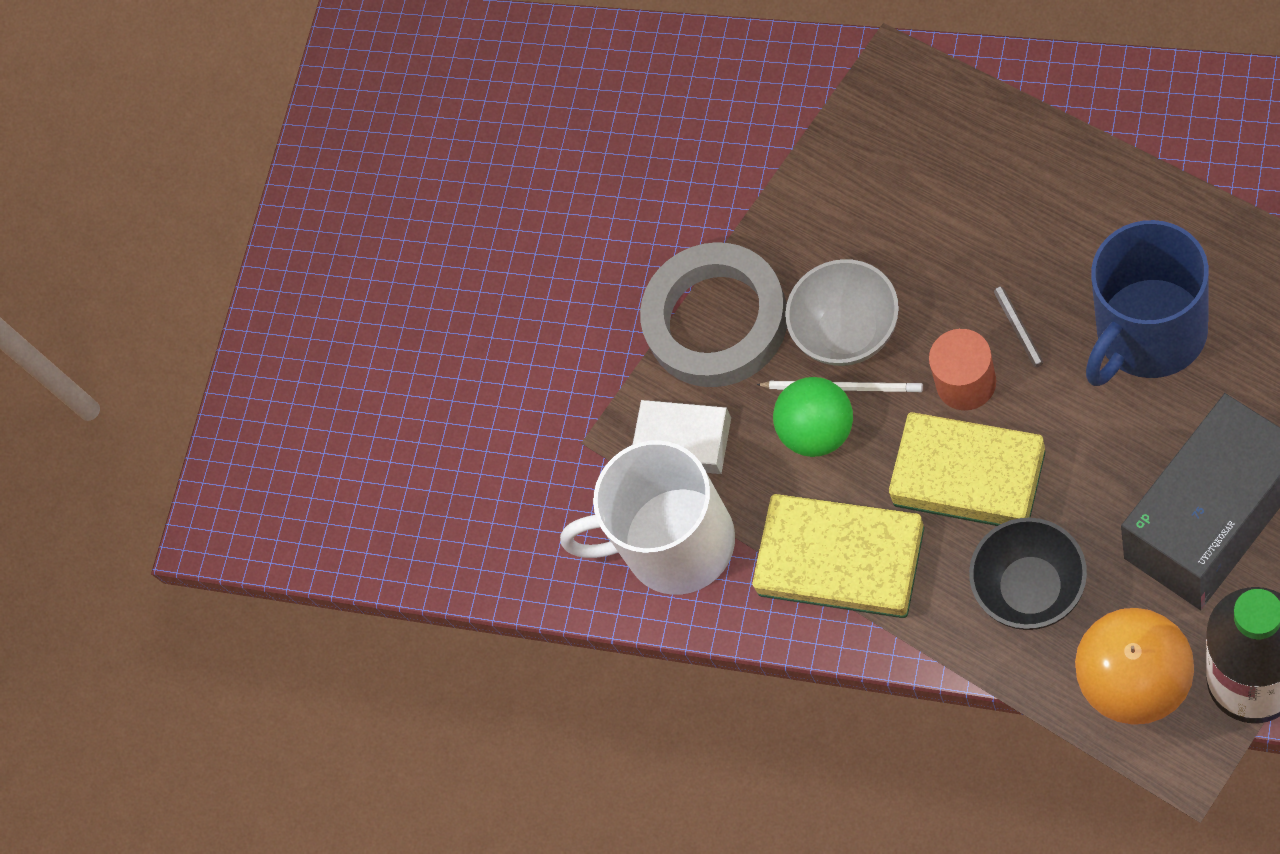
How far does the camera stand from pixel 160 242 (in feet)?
9.910

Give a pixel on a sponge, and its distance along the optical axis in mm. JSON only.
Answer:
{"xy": [966, 470], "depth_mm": 1716}

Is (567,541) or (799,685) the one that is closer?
(567,541)

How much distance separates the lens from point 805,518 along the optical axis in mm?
1736

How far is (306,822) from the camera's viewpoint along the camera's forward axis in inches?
105.64

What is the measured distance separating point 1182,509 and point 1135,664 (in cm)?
11.6

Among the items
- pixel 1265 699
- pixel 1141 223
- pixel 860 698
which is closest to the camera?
pixel 1265 699

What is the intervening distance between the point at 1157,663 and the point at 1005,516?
169 millimetres

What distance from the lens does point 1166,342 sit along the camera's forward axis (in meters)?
1.685

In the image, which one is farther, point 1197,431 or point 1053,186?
point 1053,186

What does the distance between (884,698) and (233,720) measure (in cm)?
76.9

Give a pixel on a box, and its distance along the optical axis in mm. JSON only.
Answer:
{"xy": [687, 429], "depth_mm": 1787}

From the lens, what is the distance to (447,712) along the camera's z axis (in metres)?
2.695

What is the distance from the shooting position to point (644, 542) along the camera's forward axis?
1.780m

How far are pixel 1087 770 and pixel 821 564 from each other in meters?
0.903

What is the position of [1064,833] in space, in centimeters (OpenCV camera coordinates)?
(45.3, 43.4, 249.0)

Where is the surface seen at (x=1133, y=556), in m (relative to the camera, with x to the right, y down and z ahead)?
(0.354, 0.093, 1.674)

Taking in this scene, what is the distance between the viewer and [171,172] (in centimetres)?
305.7

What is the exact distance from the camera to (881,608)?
67.11 inches
